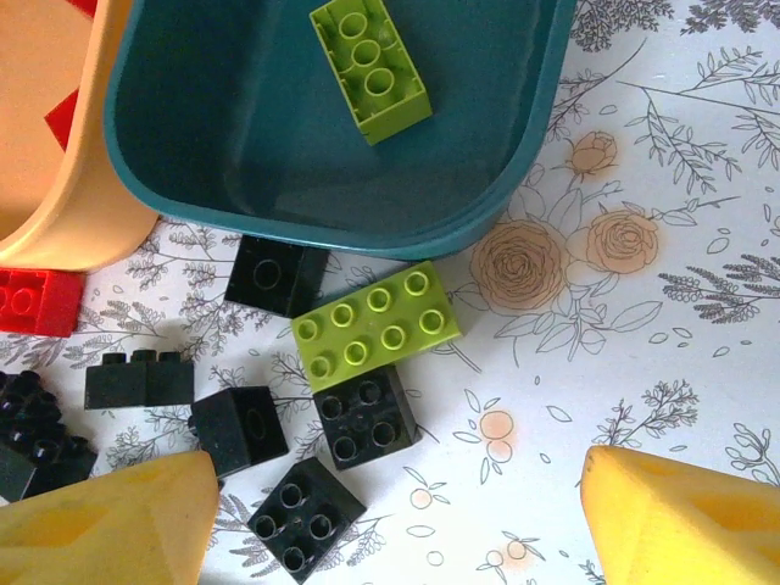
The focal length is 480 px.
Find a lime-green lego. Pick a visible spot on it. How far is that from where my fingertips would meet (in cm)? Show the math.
Where the fingertips would meet: at (399, 473), depth ≈ 9.3 cm
Lime-green lego: at (380, 82), depth ≈ 20.4 cm
Forward = object depth − fingertip depth = 20.4 − 9.3 = 11.1 cm
Right of the fingertips ≈ -0.7 cm
Down from the fingertips ≈ -12.6 cm
Distance = √(forward² + right² + down²) = √(11.1² + (-0.7)² + (-12.6)²) = 16.8 cm
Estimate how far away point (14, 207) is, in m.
0.267
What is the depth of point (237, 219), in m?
0.156
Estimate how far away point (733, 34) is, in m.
0.192
